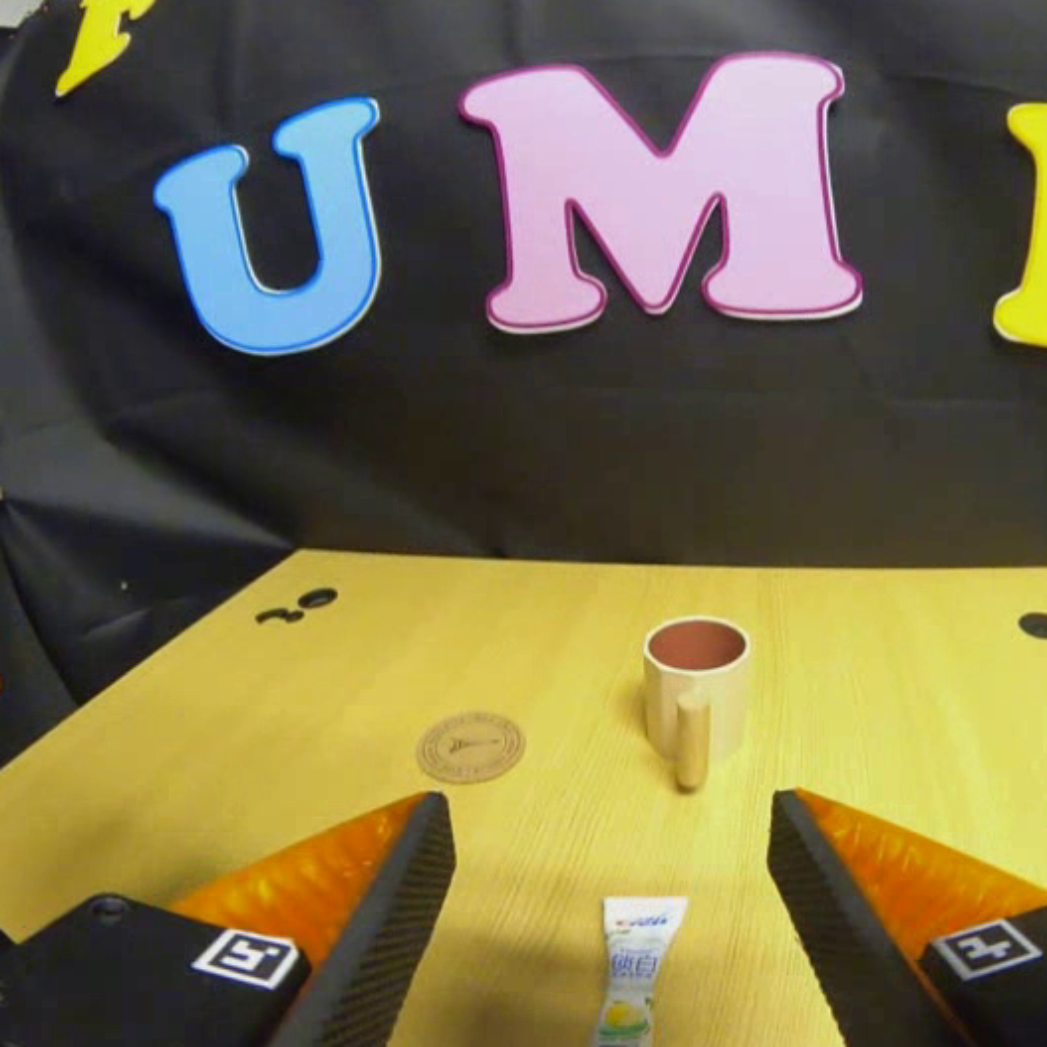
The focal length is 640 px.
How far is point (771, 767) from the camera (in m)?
0.425
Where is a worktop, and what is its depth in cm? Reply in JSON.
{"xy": [1016, 777], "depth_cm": 35.5}
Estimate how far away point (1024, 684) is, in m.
0.452
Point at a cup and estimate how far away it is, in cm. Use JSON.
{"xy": [696, 684], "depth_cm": 40.6}
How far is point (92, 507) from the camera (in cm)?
75.4
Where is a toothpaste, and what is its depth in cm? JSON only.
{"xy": [634, 996], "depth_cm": 25.2}
